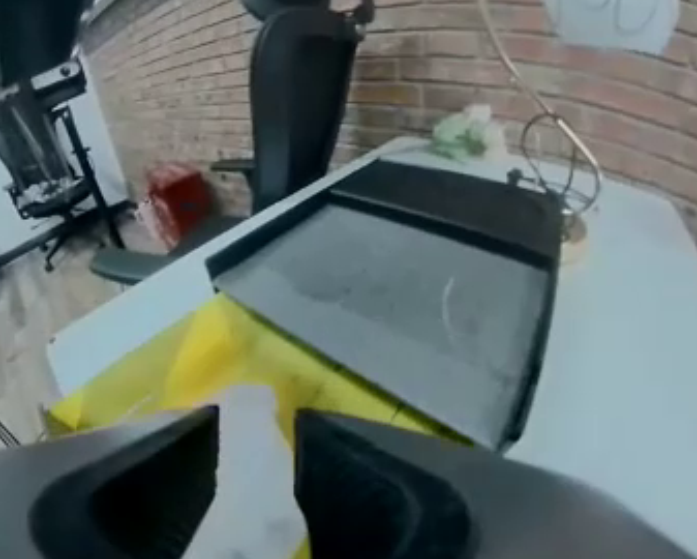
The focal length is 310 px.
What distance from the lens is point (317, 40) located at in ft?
1.160

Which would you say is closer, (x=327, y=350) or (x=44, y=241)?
(x=327, y=350)

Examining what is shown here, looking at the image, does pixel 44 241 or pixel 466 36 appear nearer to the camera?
pixel 466 36

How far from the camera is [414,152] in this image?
625mm

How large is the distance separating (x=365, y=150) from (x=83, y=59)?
7.272 ft

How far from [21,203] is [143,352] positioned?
7.044 ft

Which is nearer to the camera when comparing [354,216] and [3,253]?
[354,216]

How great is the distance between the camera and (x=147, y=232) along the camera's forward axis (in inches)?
68.90

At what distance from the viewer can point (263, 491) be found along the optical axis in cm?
16.5

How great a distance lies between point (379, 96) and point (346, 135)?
0.493 ft

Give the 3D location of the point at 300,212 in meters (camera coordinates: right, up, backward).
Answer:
(-0.039, 0.058, -0.260)

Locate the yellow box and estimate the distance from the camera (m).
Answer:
(139, 369), 0.169 m

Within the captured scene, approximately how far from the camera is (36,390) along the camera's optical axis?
793 mm

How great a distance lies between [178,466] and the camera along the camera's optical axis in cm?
7.3

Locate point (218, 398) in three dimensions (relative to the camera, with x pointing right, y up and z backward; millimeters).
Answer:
(-93, -91, -210)

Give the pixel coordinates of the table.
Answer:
[642, 326]

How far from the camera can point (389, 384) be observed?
14.8 cm

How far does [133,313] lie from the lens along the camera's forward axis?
25.4 cm

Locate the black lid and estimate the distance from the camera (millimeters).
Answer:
(406,268), 214 millimeters

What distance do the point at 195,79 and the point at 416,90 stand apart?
0.907 metres
